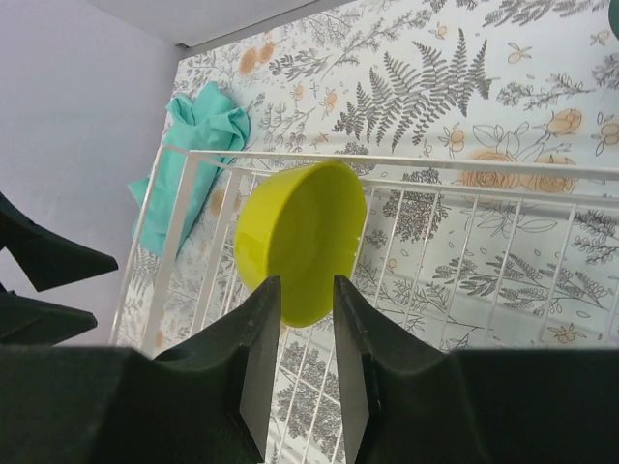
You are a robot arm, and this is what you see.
Which of the surface at (x=318, y=125) and the surface at (x=595, y=145) is at the greater distance from the camera?
A: the surface at (x=318, y=125)
B: the surface at (x=595, y=145)
A
What's the 3D distance the surface at (x=102, y=61) to the surface at (x=234, y=14)?
A: 0.127 m
B: 0.187 m
C: 0.276 m
D: 0.406 m
C
Is the gap between the camera and the surface at (x=257, y=207) smaller than 0.5 m?
A: No
B: Yes
B
